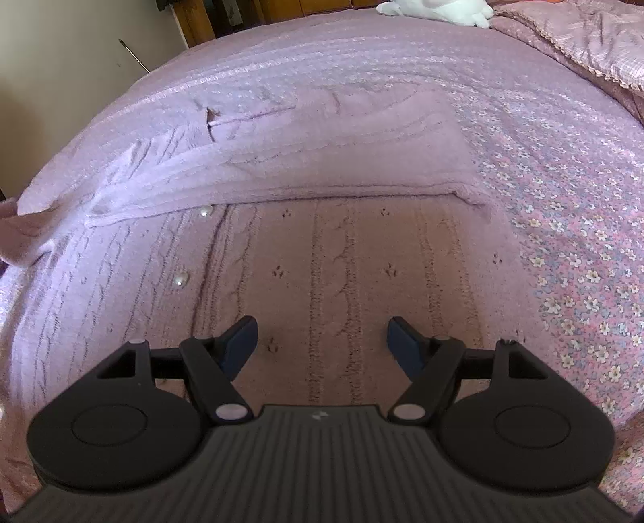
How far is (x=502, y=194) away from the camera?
0.671 ft

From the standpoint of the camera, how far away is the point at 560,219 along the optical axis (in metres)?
0.179

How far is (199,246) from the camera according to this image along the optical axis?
22.5 centimetres

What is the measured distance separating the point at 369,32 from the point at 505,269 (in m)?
0.747

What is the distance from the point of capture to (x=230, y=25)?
7.894 ft

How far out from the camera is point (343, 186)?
0.236m

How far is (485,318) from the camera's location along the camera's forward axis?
15.0 cm

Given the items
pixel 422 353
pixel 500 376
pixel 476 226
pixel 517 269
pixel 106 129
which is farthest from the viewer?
pixel 106 129

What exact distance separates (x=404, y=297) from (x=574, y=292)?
0.399ft

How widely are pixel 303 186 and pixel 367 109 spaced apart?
0.151 meters

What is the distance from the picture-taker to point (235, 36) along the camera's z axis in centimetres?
105.0

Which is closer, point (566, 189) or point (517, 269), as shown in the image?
point (517, 269)

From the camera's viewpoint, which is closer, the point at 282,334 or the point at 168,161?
the point at 282,334

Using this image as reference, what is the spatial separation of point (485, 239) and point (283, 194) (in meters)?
0.160

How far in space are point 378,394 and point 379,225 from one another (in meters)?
0.115

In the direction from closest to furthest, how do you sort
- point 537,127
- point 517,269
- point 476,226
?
point 517,269 → point 476,226 → point 537,127

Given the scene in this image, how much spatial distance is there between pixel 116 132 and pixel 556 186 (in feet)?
2.470

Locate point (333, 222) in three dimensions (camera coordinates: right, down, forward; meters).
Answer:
(0.010, -0.023, 0.215)

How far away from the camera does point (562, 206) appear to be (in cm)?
18.5

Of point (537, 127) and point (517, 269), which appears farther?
point (537, 127)

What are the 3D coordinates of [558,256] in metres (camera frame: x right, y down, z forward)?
(0.168, 0.002, 0.161)

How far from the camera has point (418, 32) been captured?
572mm

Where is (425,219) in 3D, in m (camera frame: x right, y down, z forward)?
(0.075, -0.025, 0.202)
